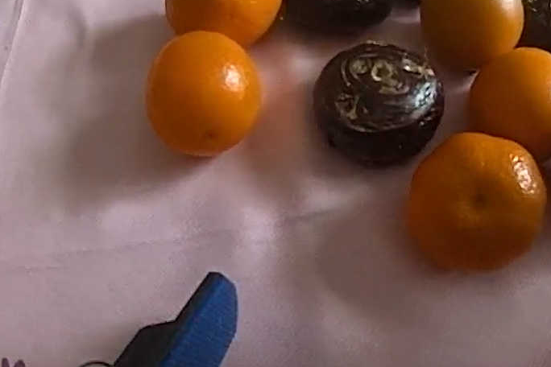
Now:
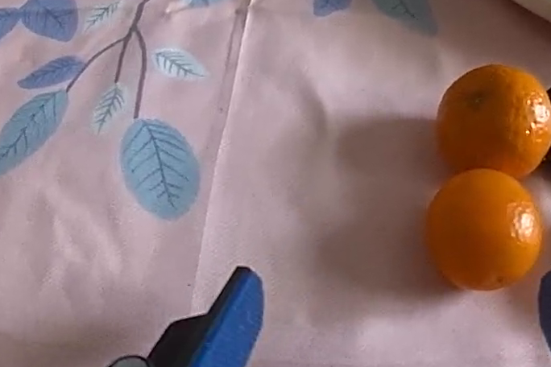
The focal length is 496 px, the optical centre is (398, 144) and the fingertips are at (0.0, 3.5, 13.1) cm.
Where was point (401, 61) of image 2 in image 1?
out of view
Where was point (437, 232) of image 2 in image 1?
[151, 104]
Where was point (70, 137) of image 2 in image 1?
out of view
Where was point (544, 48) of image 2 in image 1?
out of view
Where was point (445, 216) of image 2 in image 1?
[151, 82]
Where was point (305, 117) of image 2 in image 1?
[71, 36]
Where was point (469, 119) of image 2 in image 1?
out of view
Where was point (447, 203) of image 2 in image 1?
[157, 73]
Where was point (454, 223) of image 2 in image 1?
[161, 90]
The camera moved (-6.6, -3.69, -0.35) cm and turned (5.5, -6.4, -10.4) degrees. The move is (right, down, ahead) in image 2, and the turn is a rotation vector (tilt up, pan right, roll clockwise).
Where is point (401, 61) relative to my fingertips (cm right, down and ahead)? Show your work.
In image 1: out of view, so can't triangulate
Depth by eye ≈ 20.0 cm
Right of the camera = (x - centre x) * depth / focal length = (401 - 398) * 20.0 / 496 = 0.1 cm
Down from the camera = (y - centre y) * depth / focal length = (61 - 144) * 20.0 / 496 = -3.3 cm
From the fingertips = (right, down, depth) - fingertips = (0.1, -3.3, 20.0) - (0.0, 3.5, 13.1) = (0.1, -6.8, 6.9) cm
Between the fingers? no
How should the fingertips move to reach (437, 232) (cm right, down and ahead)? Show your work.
In image 1: (151, 104)
Lens distortion: too large to triangulate
Depth by eye ≈ 14.2 cm
Right of the camera = (x - centre x) * depth / focal length = (437 - 398) * 14.2 / 496 = 1.1 cm
Down from the camera = (y - centre y) * depth / focal length = (232 - 144) * 14.2 / 496 = 2.5 cm
From the fingertips = (right, down, depth) - fingertips = (1.1, 2.5, 14.2) - (0.0, 3.5, 13.1) = (1.1, -1.0, 1.1) cm
Between the fingers? maybe
